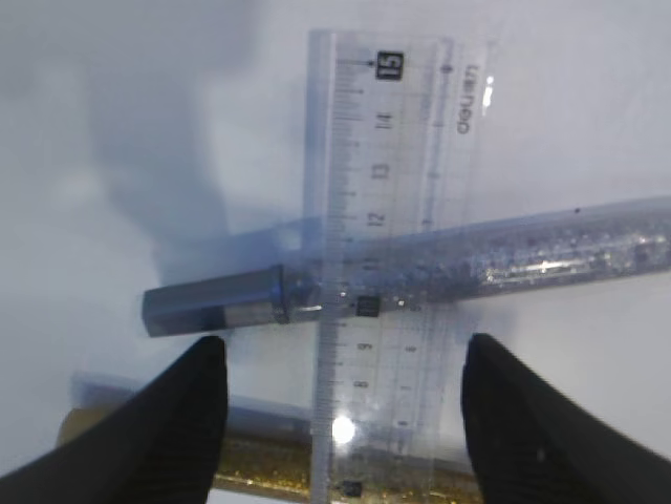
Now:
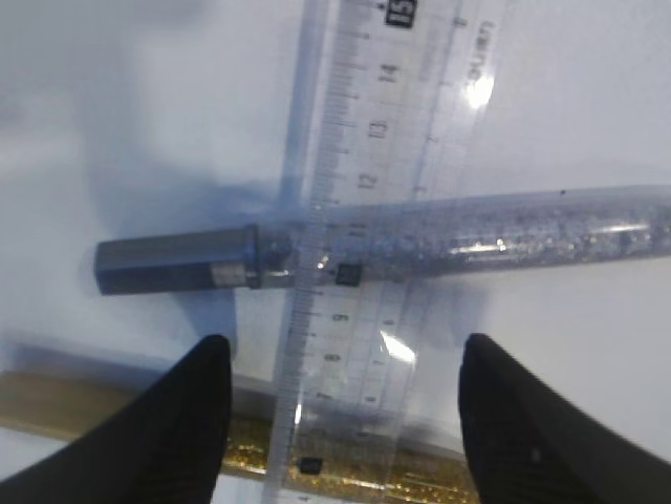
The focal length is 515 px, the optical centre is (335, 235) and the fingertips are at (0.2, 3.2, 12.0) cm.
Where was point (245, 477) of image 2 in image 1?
[292, 500]
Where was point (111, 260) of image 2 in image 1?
[156, 305]
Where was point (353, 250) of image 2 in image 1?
[370, 283]
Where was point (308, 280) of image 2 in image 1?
[330, 314]
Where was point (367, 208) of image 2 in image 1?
[378, 243]
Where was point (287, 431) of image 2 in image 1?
[326, 456]
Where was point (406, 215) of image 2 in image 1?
[416, 247]
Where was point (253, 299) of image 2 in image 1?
[286, 334]
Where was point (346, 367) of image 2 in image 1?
[376, 394]
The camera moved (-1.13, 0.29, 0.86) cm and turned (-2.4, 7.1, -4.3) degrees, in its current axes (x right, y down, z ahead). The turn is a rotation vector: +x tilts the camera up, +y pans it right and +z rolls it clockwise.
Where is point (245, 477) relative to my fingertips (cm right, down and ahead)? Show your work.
Match in image 1: (292, 500)
Lens distortion: small
Corrected for the turn = (292, 500) rotated by (2.4, -7.1, 4.3) degrees = (209, 472)
Disparity in x = 209 - 245 = -36 px
Pixels from centre = 209 - 335 = -126 px
Depth = (focal length * move right - pixels from centre * move ahead) / disparity = (515 * (-1.13) - (-126) * 0.86) / (-36) = (-581.95 - (-108.36)) / (-36) = -473.59 / (-36) = 13.2 cm
Right of the camera = (x - centre x) * depth / focal length = (245 - 335) * 13.2 / 515 = -2.3 cm
Down from the camera = (y - centre y) * depth / focal length = (477 - 235) * 13.2 / 515 = 6.2 cm
From the fingertips = (right, down, depth) - fingertips = (-2.3, 6.2, 13.2) - (0.2, 3.2, 12.0) = (-2.5, 3.0, 1.2) cm
Would the fingertips close on that exact spot? no
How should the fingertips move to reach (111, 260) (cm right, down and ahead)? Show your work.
Match in image 1: (156, 305)
Lens distortion: small
Corrected for the turn = (156, 305) rotated by (2.4, -7.1, 4.3) degrees = (78, 270)
Disparity in x = 78 - 111 = -33 px
Pixels from centre = 78 - 335 = -257 px
Depth = (focal length * move right - pixels from centre * move ahead) / disparity = (515 * (-1.13) - (-257) * 0.86) / (-33) = (-581.95 - (-221.02)) / (-33) = -360.93 / (-33) = 10.9 cm
Right of the camera = (x - centre x) * depth / focal length = (111 - 335) * 10.9 / 515 = -4.7 cm
Down from the camera = (y - centre y) * depth / focal length = (260 - 235) * 10.9 / 515 = 0.5 cm
From the fingertips = (right, down, depth) - fingertips = (-4.7, 0.5, 10.9) - (0.2, 3.2, 12.0) = (-4.9, -2.7, -1.1) cm
Would the fingertips close on that exact spot? no
